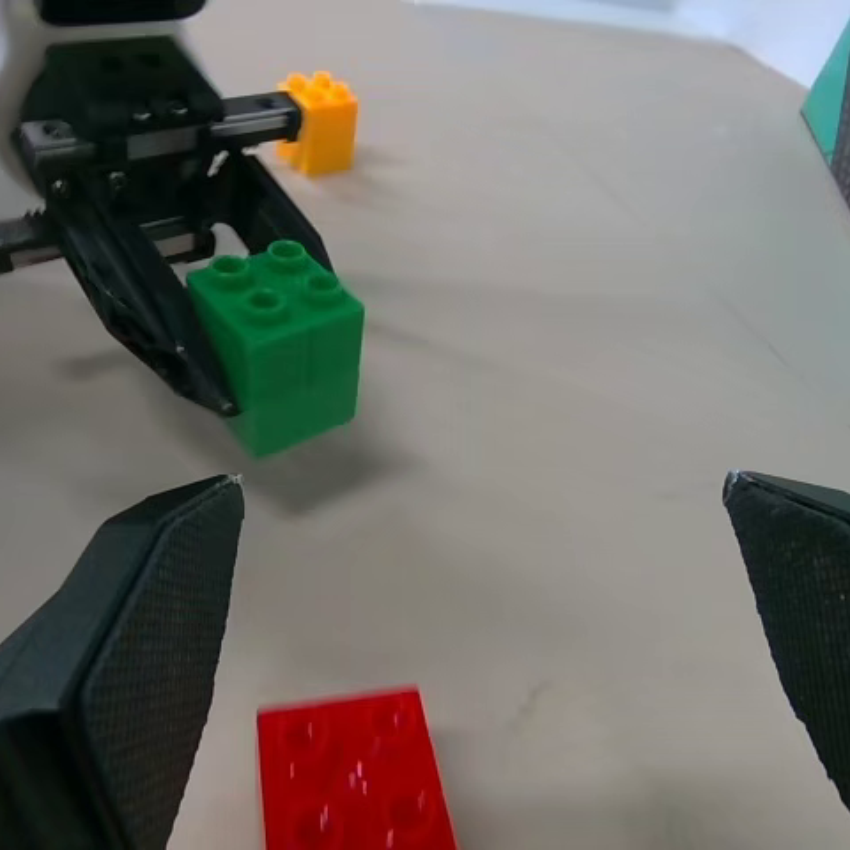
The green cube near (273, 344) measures 36 millimeters across.
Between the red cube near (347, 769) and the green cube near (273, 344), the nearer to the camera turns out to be the red cube.
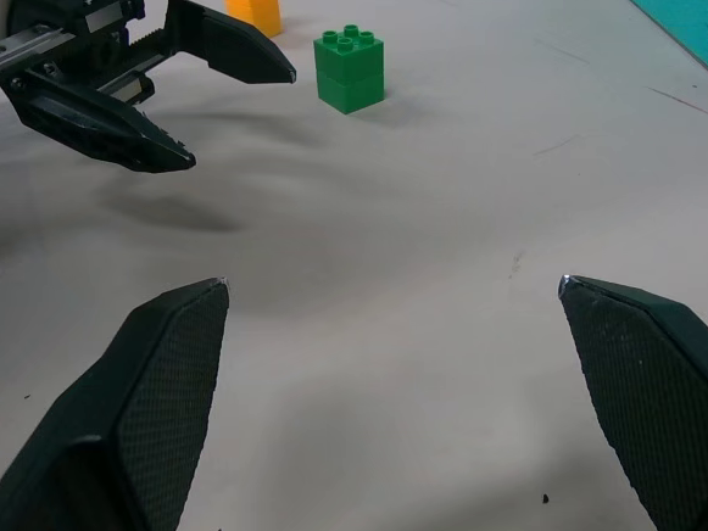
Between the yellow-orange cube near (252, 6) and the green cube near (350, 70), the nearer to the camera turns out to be the green cube.
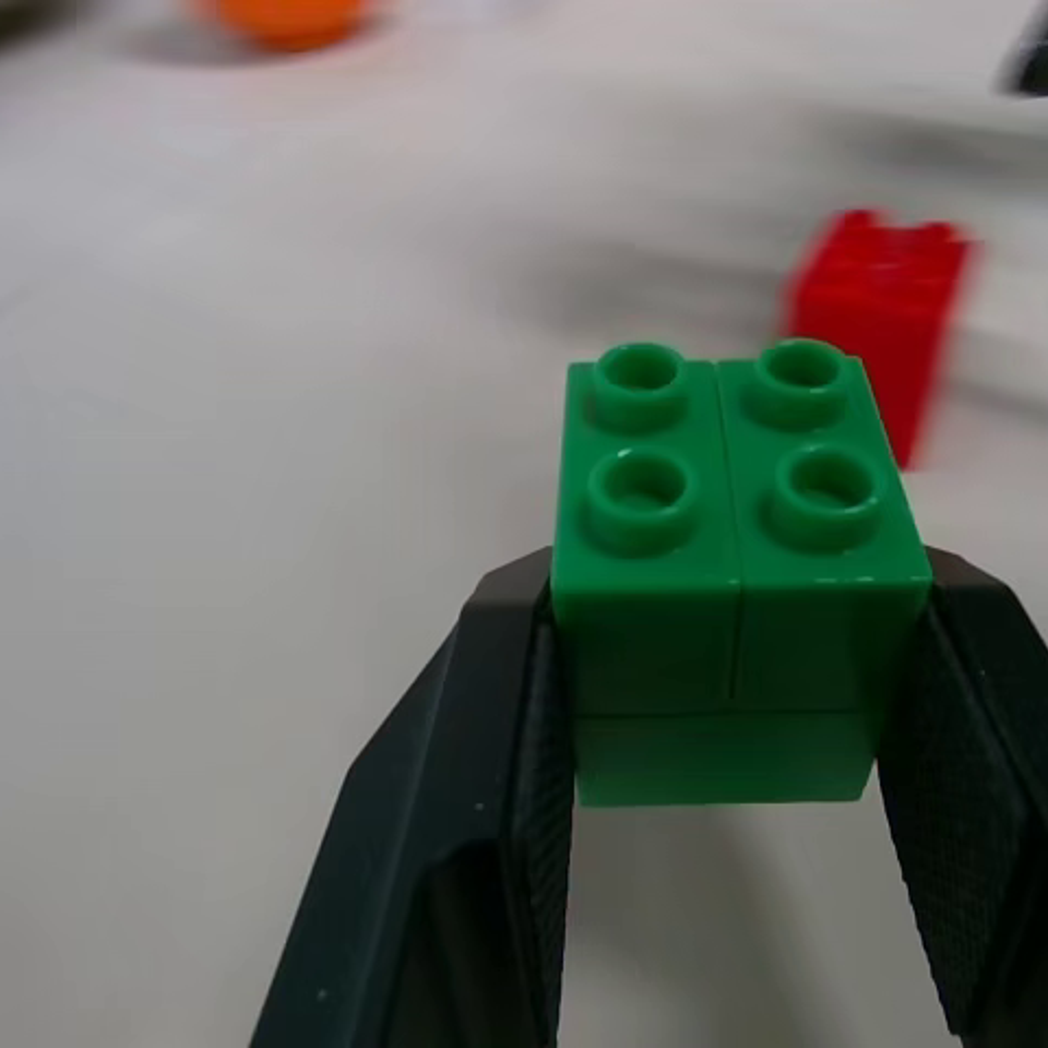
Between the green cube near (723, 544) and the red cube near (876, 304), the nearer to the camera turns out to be the green cube.
